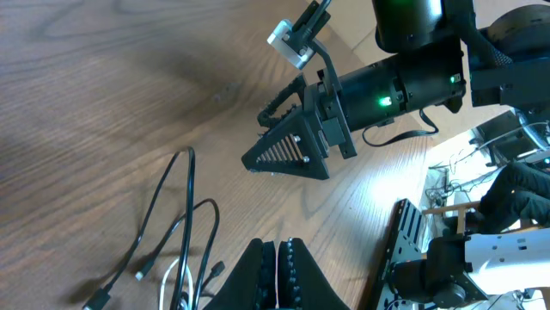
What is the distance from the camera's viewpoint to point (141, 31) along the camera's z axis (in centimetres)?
47.3

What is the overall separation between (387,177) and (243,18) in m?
0.503

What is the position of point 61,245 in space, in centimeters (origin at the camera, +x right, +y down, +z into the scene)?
(-22.8, 9.5, 29.2)

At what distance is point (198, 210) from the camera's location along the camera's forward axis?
388 mm

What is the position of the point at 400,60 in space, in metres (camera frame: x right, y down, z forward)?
(0.107, -0.082, 0.240)

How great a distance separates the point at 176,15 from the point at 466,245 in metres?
0.623

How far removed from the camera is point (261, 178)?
0.470 m

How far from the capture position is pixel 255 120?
20.60 inches

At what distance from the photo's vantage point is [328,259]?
0.470m

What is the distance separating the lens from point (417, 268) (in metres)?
0.446

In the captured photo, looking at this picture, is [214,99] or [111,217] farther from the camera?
[214,99]

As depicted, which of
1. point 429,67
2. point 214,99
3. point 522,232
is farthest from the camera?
point 214,99

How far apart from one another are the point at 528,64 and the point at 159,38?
0.503 m

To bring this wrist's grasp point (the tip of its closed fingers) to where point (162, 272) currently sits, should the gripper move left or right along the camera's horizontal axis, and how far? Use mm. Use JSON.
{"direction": "left", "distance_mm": 135}

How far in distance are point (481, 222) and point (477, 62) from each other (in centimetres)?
207.2

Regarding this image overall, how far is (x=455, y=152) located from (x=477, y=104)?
3.428 metres

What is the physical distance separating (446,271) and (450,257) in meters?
0.021

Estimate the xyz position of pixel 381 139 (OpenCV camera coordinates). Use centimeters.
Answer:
(27.2, -4.0, 72.8)

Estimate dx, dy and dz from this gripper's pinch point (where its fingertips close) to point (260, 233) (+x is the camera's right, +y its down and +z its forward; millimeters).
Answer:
(-24, 85, 328)

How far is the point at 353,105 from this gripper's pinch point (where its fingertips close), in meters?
0.189

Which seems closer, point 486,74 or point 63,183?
point 486,74

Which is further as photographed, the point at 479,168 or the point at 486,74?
the point at 479,168

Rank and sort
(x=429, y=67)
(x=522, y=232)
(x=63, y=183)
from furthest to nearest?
(x=522, y=232) → (x=63, y=183) → (x=429, y=67)

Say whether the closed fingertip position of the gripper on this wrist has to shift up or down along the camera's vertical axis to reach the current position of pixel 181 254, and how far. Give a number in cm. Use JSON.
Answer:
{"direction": "down", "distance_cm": 9.0}

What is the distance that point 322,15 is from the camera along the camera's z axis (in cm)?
23.1

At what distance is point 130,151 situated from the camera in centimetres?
37.4

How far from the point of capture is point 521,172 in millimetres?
1525
